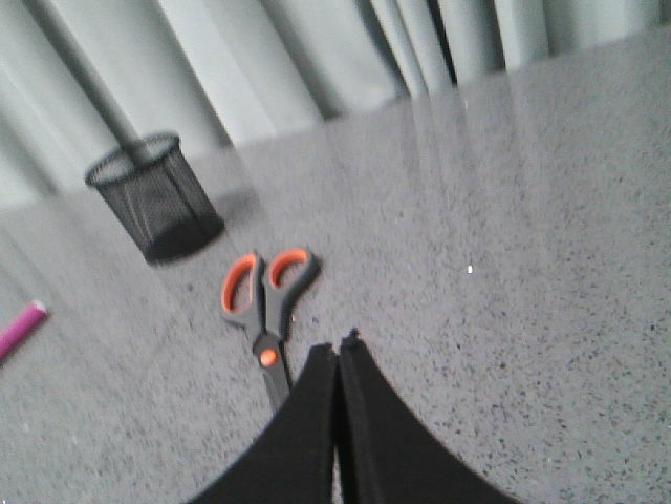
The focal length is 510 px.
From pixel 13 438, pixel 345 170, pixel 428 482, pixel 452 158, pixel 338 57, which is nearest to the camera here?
pixel 428 482

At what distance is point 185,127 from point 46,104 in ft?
0.575

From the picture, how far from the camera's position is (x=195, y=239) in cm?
47.8

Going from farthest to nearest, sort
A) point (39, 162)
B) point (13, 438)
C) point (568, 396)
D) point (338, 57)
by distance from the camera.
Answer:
point (39, 162)
point (338, 57)
point (13, 438)
point (568, 396)

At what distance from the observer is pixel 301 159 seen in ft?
1.884

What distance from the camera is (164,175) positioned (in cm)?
44.7

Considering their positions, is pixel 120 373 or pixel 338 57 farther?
pixel 338 57

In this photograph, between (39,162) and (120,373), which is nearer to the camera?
(120,373)

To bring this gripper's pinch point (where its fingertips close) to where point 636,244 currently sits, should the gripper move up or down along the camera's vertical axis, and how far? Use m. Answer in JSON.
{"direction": "up", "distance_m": 0.030}

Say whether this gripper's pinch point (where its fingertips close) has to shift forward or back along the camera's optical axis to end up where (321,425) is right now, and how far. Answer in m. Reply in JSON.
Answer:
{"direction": "back", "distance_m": 0.038}

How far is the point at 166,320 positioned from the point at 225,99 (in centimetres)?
35.3

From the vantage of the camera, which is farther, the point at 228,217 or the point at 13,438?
the point at 228,217

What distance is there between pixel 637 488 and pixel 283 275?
262 mm

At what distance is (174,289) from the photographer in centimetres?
43.8

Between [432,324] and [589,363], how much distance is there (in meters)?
0.086

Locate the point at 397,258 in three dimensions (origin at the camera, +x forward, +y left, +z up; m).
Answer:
(0.367, -0.042, -0.013)

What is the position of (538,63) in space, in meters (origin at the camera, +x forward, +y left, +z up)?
(0.570, -0.219, 0.195)

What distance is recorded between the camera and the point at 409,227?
39.4 cm

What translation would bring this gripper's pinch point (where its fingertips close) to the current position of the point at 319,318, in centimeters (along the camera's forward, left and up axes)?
(22.6, 1.4, -2.0)

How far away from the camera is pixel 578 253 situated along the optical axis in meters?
0.310

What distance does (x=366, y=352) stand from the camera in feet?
0.349

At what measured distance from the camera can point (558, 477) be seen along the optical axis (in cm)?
21.3

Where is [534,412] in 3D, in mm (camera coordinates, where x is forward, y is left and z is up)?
(239, -90, -79)

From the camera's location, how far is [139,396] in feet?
1.118

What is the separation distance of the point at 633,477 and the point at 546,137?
298 mm

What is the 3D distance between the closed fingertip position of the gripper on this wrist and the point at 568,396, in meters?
0.167

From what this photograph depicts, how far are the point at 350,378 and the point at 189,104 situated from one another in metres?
0.653
